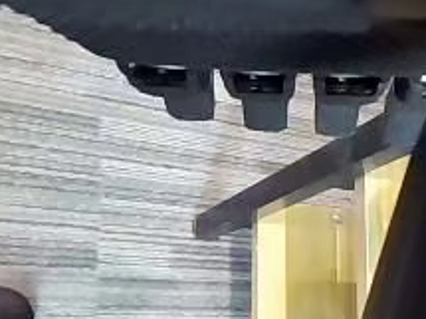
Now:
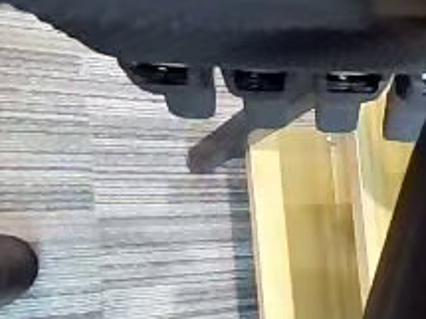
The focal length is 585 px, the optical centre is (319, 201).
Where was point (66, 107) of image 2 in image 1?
[81, 167]
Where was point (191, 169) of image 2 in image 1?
[196, 235]
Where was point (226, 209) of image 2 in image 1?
[227, 277]
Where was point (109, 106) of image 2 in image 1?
[124, 168]
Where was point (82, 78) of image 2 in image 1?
[100, 139]
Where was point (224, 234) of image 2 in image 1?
[223, 302]
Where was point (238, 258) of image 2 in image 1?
out of view
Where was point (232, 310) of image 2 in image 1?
out of view
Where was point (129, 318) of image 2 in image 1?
out of view
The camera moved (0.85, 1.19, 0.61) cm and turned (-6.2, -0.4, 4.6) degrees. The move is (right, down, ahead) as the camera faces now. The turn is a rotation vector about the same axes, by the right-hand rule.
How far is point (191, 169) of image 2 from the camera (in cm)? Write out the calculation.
Match in image 1: (196, 235)
Lens distortion: small
With the camera's turn undone = (196, 235) rotated by (6.2, 0.4, -4.6) degrees = (201, 181)
Parallax in y = 181 − 169 = 12 px
Pixels from centre = 181 − 201 = -20 px
Depth = (focal length × move down − pixels from centre × move ahead) ÷ parallax = (585 × 1.19 − (-20) × 0.61) ÷ 12 = (696.15 − (-12.2)) ÷ 12 = 708.35 ÷ 12 = 59.0 cm
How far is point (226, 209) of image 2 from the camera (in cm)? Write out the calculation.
Match in image 1: (227, 277)
Lens distortion: small
With the camera's turn undone = (227, 277) rotated by (6.2, 0.4, -4.6) degrees = (236, 220)
Parallax in y = 220 − 209 = 11 px
Pixels from centre = 220 − 201 = 19 px
Depth = (focal length × move down − pixels from centre × move ahead) ÷ parallax = (585 × 1.19 − 19 × 0.61) ÷ 11 = (696.15 − 11.59) ÷ 11 = 684.56 ÷ 11 = 62.2 cm
